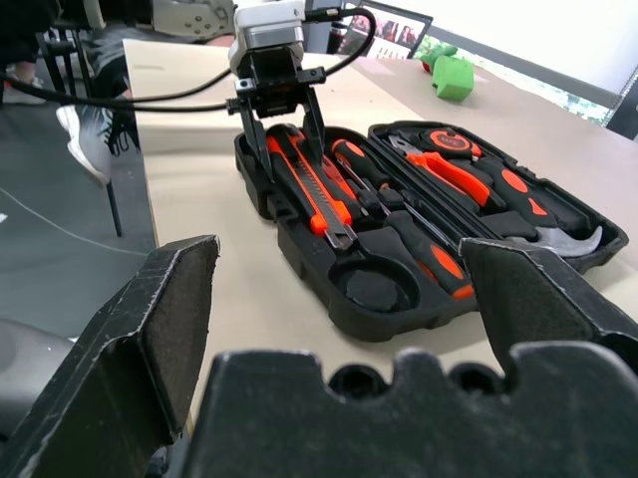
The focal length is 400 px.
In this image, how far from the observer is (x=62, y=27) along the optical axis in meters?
0.305

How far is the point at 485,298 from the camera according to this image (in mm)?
89

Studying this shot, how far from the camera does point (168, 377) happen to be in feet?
0.212

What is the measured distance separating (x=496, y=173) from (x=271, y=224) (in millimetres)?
236

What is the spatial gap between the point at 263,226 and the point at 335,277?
0.080 meters

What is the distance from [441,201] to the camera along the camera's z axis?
33.2 cm

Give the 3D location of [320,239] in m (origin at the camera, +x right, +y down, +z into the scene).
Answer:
(0.004, 0.002, 0.278)

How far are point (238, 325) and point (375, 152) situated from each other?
0.236m

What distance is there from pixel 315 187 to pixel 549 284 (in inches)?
9.93

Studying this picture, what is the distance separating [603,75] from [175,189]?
846 mm

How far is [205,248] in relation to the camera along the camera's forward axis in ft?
0.306

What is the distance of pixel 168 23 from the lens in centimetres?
32.2

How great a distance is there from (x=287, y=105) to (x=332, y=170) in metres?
0.068

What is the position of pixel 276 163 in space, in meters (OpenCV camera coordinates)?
(-0.031, -0.059, 0.324)

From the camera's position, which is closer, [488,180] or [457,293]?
[457,293]

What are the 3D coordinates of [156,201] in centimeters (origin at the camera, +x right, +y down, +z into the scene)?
(-12.4, -2.7, 30.9)

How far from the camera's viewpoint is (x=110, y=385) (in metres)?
0.056

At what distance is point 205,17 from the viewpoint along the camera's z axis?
327mm

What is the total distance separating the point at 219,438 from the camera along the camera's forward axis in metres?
0.041

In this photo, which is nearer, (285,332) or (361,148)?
(285,332)

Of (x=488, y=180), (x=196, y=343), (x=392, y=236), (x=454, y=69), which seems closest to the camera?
(x=196, y=343)

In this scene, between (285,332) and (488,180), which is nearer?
(285,332)

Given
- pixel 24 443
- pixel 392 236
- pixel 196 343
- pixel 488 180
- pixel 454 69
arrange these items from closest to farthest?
pixel 24 443, pixel 196 343, pixel 392 236, pixel 488 180, pixel 454 69
